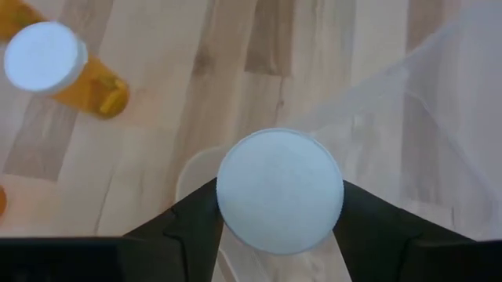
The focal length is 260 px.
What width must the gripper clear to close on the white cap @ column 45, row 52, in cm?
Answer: About 4.4 cm, judging by the image.
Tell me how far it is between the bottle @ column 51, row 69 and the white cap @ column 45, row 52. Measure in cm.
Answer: My estimate is 1.2 cm.
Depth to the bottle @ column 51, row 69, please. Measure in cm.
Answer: It's roughly 14.8 cm from the lens.
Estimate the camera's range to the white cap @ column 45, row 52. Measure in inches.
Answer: I'd estimate 5.9 in.
